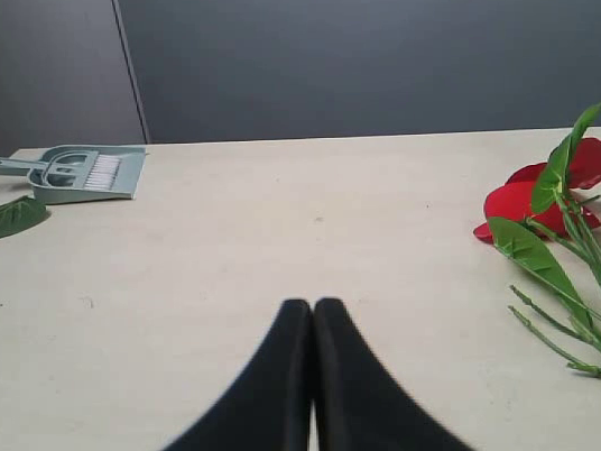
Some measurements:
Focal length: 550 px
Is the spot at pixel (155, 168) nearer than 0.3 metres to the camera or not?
No
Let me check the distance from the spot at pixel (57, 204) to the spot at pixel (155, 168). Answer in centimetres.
11.3 centimetres
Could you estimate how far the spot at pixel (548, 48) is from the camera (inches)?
34.4 inches
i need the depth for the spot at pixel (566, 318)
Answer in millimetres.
388 millimetres
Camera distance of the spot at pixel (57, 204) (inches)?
22.9 inches
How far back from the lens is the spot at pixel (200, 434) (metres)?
0.071 metres
